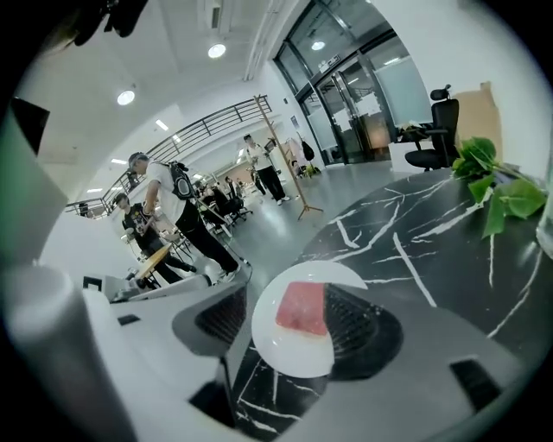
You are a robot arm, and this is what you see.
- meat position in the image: (302, 308)
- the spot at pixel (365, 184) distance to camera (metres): 2.1
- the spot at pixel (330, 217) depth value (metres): 1.7
